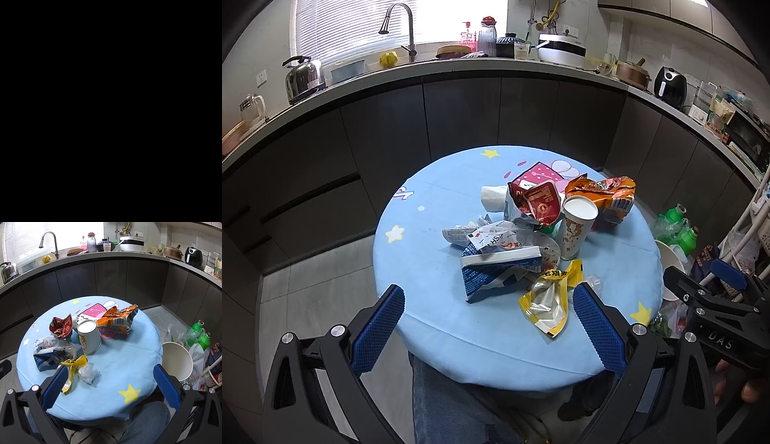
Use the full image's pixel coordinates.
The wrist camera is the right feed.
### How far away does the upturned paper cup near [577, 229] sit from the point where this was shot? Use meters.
Looks like 0.283 meters.

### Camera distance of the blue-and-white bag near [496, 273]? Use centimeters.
About 26.6 centimeters from the camera.

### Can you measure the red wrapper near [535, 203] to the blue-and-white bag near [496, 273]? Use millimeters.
116 millimeters

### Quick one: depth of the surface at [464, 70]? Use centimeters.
66.0 centimeters or so.

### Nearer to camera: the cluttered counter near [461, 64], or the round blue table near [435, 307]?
Going with the round blue table.

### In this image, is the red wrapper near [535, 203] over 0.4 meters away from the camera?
No

